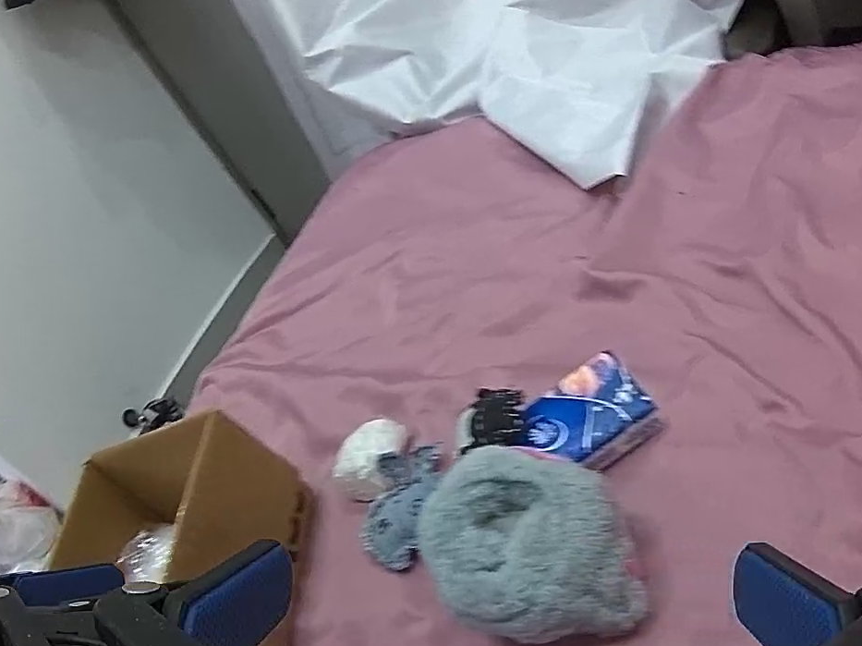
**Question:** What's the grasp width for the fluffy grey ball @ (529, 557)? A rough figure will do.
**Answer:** 9 cm

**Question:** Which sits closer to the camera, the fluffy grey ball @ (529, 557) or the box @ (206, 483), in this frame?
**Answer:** The fluffy grey ball

